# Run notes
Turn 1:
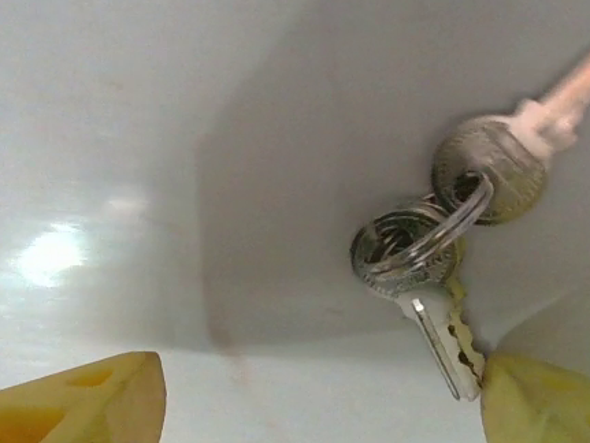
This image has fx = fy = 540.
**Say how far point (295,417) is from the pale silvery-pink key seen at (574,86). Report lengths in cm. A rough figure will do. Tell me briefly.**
8 cm or so.

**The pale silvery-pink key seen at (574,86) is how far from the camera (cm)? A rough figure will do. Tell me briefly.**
Around 7 cm.

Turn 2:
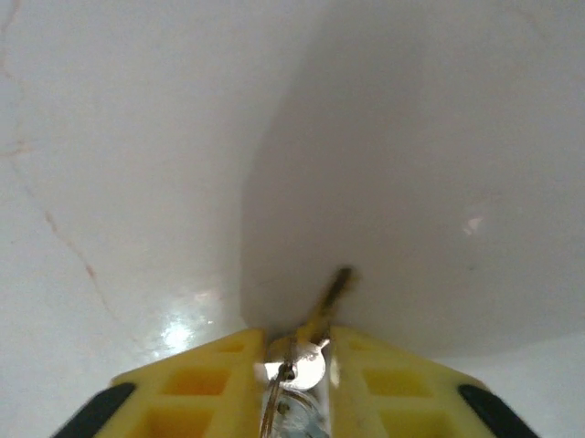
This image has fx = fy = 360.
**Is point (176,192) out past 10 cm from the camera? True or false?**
false

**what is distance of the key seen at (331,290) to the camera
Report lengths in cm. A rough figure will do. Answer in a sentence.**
It's about 9 cm away.

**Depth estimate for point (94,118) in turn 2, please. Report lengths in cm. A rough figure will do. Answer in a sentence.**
I'd estimate 8 cm.

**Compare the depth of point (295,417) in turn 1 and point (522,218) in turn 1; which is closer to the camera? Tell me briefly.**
Closer: point (522,218) in turn 1

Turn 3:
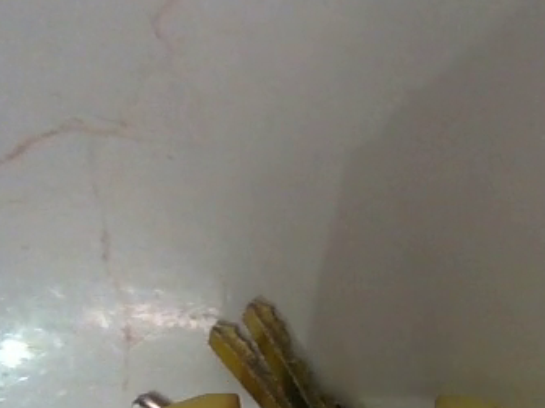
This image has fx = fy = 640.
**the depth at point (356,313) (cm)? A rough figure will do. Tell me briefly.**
Looks like 10 cm.

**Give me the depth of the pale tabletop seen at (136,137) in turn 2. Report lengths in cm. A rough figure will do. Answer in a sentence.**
It's roughly 8 cm from the lens.

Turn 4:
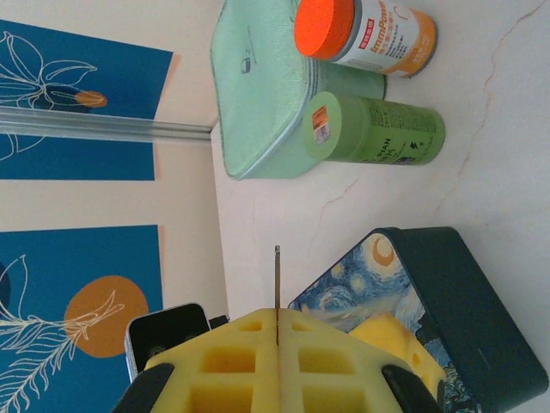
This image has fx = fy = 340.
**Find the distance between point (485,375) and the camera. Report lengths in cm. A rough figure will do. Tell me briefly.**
About 19 cm from the camera.

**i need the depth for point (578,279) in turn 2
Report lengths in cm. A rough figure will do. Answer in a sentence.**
It's about 8 cm away.

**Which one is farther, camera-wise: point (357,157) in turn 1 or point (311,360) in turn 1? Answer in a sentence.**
The more distant is point (311,360) in turn 1.

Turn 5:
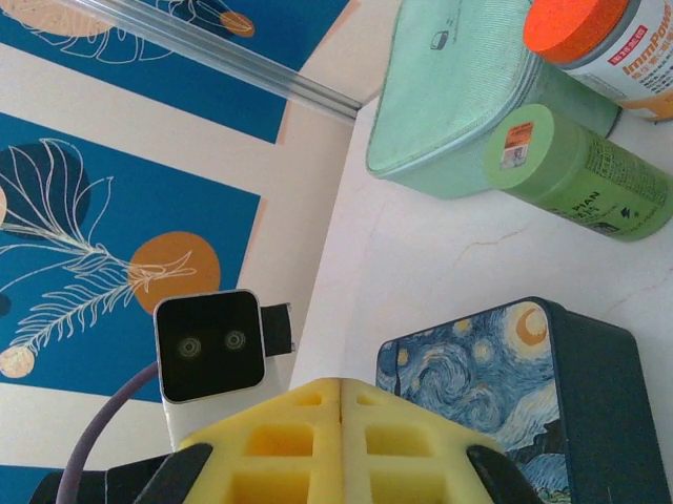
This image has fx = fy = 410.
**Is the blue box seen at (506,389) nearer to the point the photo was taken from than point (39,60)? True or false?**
true

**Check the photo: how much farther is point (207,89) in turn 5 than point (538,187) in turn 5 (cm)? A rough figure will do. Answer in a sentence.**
It's 55 cm farther away.

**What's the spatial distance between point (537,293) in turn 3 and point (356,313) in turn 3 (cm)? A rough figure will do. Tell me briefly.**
Straight line: 3 cm.

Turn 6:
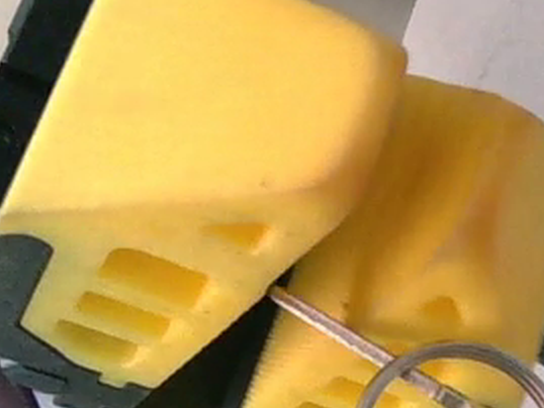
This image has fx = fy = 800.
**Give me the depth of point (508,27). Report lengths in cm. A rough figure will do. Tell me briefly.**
49 cm, roughly.

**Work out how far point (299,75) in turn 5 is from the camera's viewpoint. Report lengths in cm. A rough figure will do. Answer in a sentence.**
I'd estimate 80 cm.

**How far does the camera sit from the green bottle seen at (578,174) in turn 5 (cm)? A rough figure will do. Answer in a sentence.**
The depth is 21 cm.

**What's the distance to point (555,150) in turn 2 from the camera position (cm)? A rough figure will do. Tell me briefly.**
Around 7 cm.

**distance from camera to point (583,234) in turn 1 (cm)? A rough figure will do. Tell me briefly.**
Maybe 8 cm.

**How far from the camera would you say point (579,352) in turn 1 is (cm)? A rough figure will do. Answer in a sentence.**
I'd say 9 cm.

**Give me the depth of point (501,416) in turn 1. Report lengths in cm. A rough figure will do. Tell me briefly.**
About 9 cm.

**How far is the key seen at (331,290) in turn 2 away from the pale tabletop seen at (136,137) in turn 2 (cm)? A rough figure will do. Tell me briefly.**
Roughly 6 cm.

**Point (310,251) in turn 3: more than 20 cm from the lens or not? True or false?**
false

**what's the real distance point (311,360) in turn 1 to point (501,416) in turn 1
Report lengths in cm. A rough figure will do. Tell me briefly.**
Estimated: 3 cm.

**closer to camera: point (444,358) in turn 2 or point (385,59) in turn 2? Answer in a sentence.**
That would be point (385,59) in turn 2.

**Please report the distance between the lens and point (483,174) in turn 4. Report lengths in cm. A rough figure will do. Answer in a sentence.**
It's roughly 25 cm from the lens.

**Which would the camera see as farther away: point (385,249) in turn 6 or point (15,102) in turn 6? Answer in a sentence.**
I'd go with point (15,102) in turn 6.

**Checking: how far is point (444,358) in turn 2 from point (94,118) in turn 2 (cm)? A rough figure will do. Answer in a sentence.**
My estimate is 10 cm.

